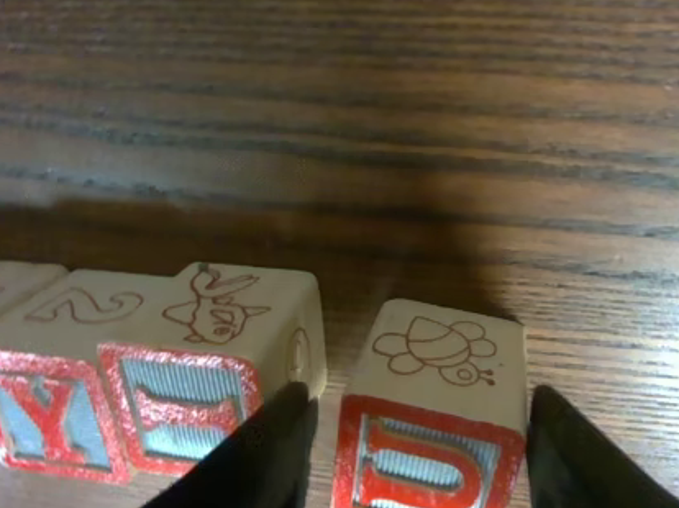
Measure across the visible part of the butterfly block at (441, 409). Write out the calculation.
True span ≈ 2.9 cm
Edges: (344, 404), (525, 415)
Apparent span = √((525 − 344)² + (415 − 404)²) = 181 px
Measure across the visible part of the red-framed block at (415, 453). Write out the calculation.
True span ≈ 3.1 cm
Edges: (337, 453), (524, 453)
Apparent span = 524 − 337 = 187 px
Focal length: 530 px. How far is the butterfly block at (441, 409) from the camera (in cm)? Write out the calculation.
Depth = focal length × true span ÷ apparent span = 530 × 2.9 ÷ 181 = 8.5 cm
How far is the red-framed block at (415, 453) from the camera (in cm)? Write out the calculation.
Depth = focal length × true span ÷ apparent span = 530 × 3.1 ÷ 187 = 8.8 cm
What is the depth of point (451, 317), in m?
0.108
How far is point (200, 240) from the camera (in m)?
0.116
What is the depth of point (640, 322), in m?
0.106
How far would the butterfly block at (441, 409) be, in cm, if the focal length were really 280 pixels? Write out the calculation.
Depth = focal length × true span ÷ apparent span = 280 × 2.9 ÷ 181 = 4.5 cm
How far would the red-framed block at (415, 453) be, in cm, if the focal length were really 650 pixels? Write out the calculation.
Depth = focal length × true span ÷ apparent span = 650 × 3.1 ÷ 187 = 10.8 cm
